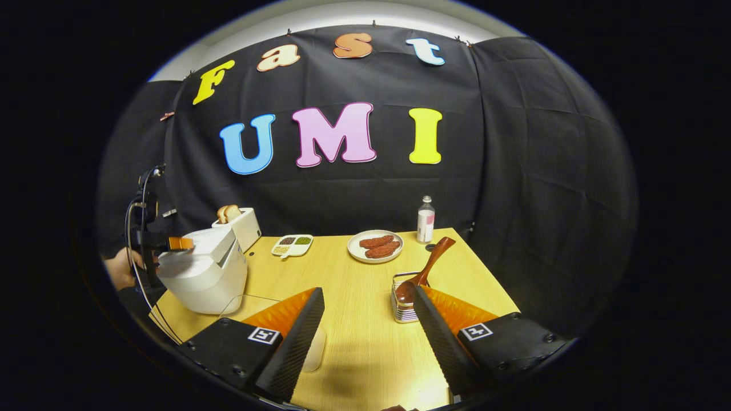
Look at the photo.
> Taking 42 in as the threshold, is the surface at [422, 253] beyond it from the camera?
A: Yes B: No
B: No
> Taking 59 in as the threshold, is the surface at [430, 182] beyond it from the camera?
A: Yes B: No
B: No
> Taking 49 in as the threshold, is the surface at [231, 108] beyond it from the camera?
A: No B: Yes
A: No
